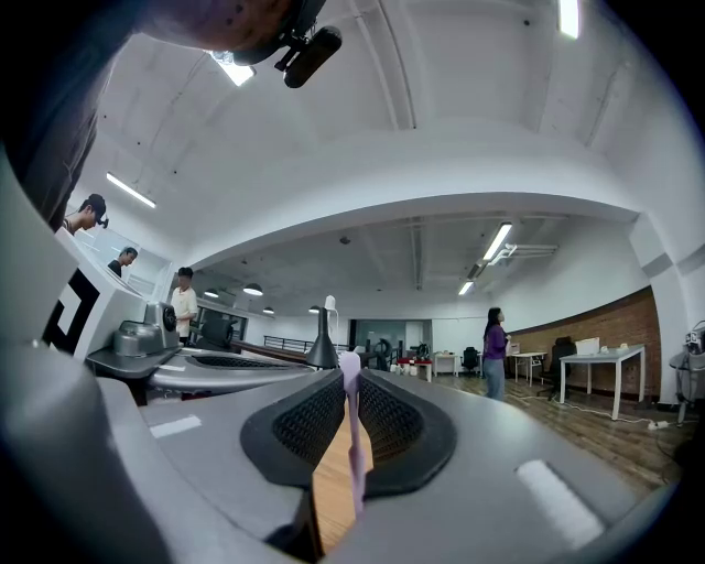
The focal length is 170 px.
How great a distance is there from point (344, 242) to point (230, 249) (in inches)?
70.85

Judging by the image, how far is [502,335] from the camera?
61.50 inches

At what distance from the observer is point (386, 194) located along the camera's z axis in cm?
125.9

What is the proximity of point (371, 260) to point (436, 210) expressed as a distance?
10.306 feet

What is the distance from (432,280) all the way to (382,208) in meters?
4.563

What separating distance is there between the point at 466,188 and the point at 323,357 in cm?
146.0

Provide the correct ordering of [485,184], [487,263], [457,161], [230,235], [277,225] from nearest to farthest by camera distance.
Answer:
[485,184], [457,161], [277,225], [230,235], [487,263]

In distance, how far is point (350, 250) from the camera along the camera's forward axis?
157.47 inches

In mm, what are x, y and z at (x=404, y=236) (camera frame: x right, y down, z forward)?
(1142, -1027, 3443)

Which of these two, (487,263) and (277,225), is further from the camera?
(487,263)

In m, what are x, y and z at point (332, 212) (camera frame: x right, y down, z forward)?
(-0.175, -0.635, 1.403)

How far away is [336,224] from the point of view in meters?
1.481

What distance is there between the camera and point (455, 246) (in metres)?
3.506

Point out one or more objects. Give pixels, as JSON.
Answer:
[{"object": "thin pale lilac toothbrush", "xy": [355, 448]}]

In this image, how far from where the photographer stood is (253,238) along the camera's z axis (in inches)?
68.95

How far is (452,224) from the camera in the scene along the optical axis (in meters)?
2.916

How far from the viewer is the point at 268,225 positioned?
172.2 centimetres
